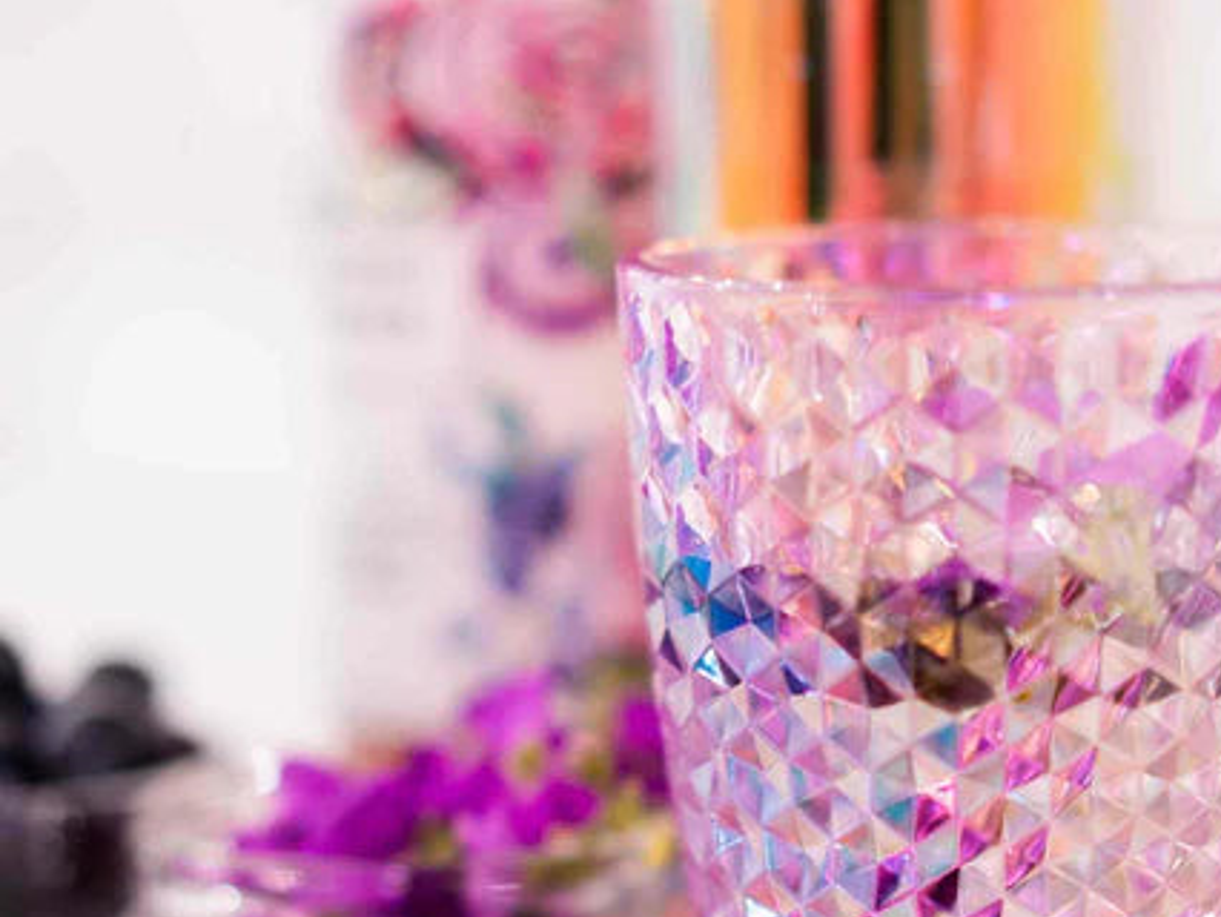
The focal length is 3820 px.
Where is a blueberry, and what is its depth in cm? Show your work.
Location: (101, 746)
Edges: (50, 755), (159, 737)
Size in the image = √((159 - 50)² + (755 - 737)²) = 110 px
Physical size ≈ 1.5 cm
Distance = focal length · physical size / size in the image = 3820 · 1.5 / 110 = 52.1 cm
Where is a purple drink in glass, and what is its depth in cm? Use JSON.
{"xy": [993, 680], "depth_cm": 40.5}
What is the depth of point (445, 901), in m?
0.485
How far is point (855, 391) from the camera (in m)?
0.401
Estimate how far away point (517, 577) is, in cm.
63.4
